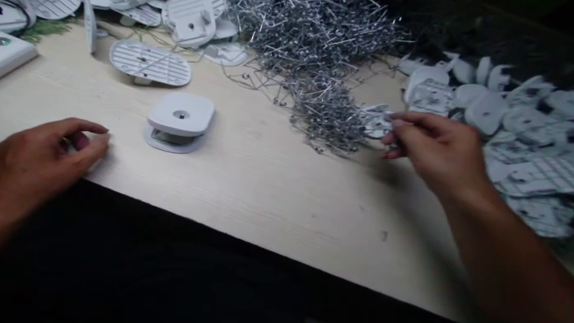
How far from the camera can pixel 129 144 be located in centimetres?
31.6

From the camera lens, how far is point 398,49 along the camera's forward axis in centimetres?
59.3

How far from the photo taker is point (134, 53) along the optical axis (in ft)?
1.069

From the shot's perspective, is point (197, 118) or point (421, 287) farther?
point (421, 287)

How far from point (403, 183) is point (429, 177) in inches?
6.13

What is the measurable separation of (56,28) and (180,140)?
0.330 meters

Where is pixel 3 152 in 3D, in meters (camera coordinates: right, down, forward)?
(-0.268, -0.008, 0.200)

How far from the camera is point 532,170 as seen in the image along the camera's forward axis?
0.552 meters

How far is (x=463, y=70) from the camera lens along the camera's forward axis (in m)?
0.609

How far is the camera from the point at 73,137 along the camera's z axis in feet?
0.909

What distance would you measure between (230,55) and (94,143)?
30.8 centimetres

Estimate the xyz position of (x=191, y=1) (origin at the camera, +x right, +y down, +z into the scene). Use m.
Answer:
(-0.162, -0.369, 0.376)

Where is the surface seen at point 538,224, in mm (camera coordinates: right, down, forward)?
(374, 116, 527)

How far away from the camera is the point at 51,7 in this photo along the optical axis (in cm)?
30.2

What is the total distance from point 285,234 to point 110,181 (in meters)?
0.239

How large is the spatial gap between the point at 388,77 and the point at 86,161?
0.612 meters

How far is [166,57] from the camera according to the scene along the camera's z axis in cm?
36.6

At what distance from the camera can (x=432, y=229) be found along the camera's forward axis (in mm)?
468

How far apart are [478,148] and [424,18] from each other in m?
0.484
